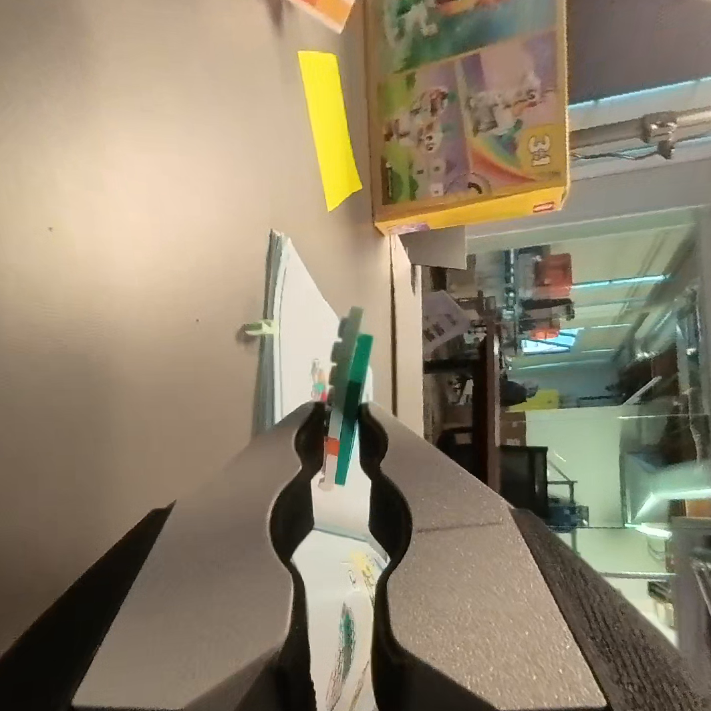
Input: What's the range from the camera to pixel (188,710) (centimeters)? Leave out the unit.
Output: 5.7
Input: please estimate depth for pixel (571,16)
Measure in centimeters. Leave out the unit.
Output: 195.8
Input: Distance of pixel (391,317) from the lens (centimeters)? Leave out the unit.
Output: 49.2
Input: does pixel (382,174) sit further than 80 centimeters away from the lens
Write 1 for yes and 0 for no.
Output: 0
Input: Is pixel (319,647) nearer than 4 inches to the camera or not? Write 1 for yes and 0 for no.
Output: 0
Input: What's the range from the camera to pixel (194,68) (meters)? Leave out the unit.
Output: 0.202
